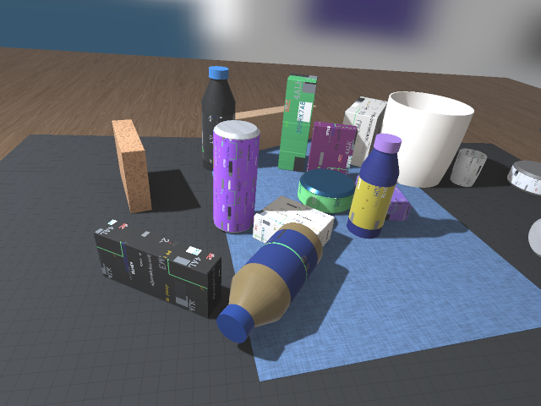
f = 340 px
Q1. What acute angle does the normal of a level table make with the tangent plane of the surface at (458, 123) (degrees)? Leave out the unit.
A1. 1

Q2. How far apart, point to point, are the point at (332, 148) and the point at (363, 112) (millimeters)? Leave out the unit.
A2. 122

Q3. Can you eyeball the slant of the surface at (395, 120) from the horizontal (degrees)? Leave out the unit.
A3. 89

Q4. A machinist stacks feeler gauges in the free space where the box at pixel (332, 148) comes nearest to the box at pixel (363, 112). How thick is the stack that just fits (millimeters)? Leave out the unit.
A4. 74

